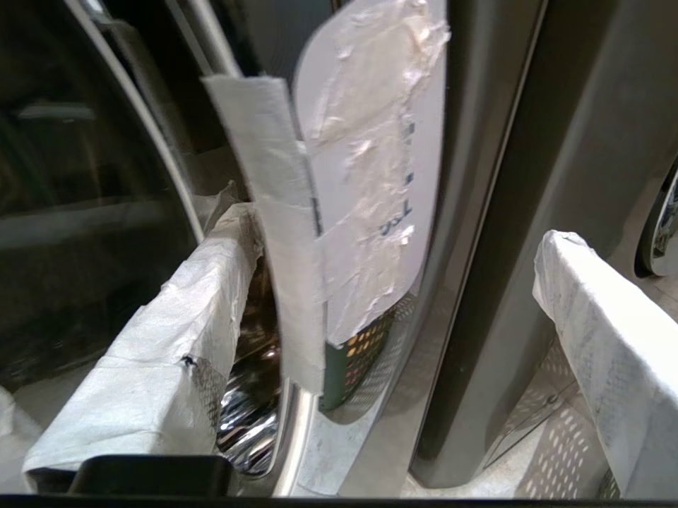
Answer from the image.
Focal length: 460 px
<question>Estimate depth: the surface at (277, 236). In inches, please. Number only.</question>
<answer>4.8</answer>
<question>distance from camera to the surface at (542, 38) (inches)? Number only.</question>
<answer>7.4</answer>
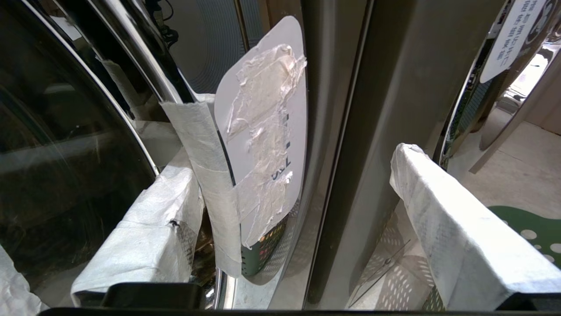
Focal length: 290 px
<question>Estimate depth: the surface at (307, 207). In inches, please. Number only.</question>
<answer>13.2</answer>
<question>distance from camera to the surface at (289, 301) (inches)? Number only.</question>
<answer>18.9</answer>
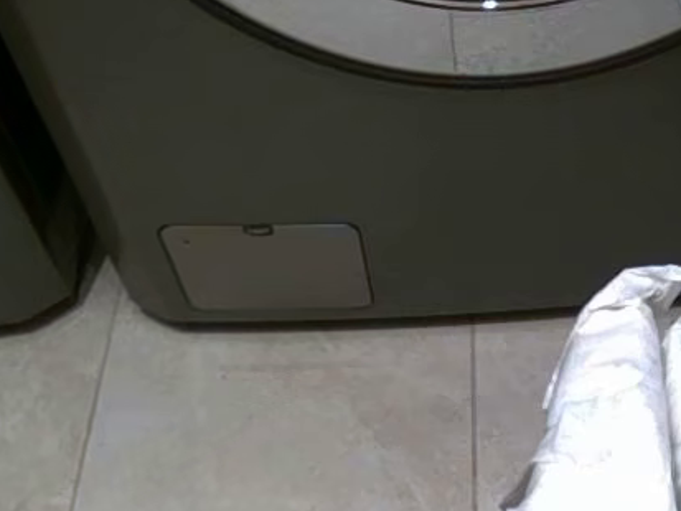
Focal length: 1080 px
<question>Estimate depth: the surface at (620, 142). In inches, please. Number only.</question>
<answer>32.6</answer>
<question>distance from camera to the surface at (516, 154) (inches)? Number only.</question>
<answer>33.0</answer>
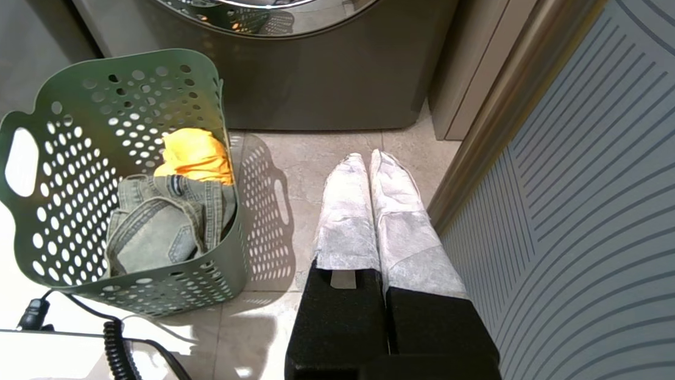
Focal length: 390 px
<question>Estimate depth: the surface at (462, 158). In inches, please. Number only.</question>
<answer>18.5</answer>
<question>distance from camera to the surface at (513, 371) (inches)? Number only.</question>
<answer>15.6</answer>
